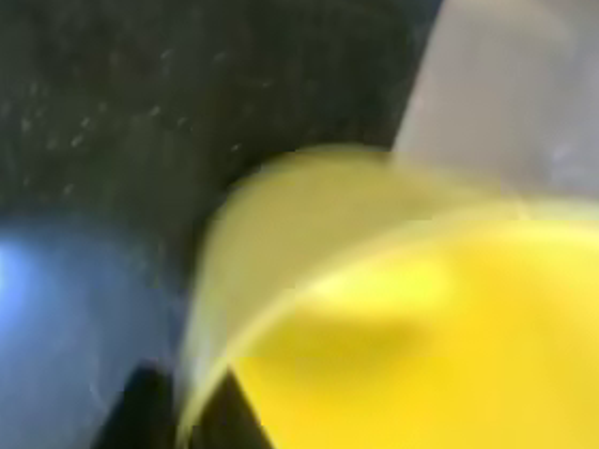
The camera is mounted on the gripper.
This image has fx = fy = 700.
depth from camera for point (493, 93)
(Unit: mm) 191 mm.
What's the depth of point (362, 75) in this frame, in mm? 169 mm.
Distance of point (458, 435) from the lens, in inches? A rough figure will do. 6 in.
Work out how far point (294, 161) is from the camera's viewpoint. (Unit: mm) 167 mm.
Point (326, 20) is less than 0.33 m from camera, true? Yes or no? Yes.
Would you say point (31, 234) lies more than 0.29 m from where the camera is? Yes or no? No.
